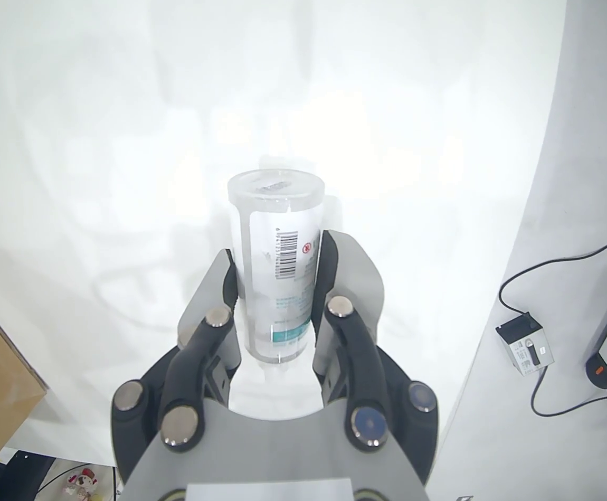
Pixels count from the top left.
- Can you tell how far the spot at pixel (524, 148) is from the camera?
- 12.5cm.
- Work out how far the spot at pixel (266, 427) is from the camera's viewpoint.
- 6.1cm.
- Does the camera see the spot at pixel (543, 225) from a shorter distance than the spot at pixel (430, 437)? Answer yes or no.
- No.
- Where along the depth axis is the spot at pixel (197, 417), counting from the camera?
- 5.9cm.
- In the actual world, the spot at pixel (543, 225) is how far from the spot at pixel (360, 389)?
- 102.4cm.
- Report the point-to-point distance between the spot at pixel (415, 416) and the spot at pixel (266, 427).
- 3.7cm.
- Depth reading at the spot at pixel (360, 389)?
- 6.6cm.
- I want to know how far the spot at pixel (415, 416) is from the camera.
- 6.6cm.
